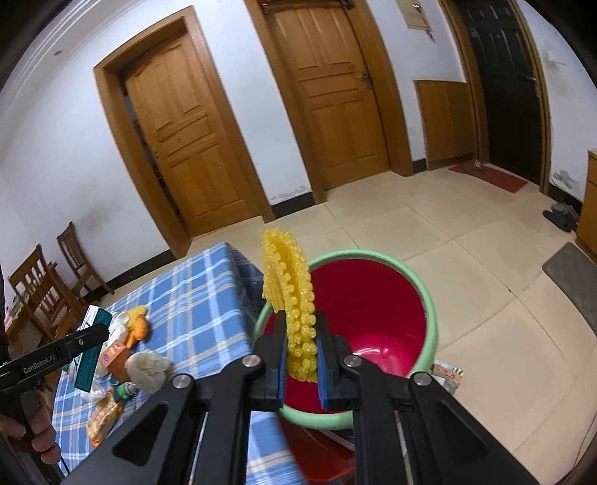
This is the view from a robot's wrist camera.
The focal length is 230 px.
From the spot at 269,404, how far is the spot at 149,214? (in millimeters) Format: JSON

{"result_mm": 2045}

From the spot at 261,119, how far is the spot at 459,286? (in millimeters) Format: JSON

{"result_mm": 1597}

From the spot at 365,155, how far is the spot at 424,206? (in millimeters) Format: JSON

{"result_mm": 855}

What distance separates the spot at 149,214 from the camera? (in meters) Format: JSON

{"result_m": 1.619}

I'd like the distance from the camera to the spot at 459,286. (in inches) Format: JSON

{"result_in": 31.9}

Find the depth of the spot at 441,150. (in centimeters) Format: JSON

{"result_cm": 171.9}

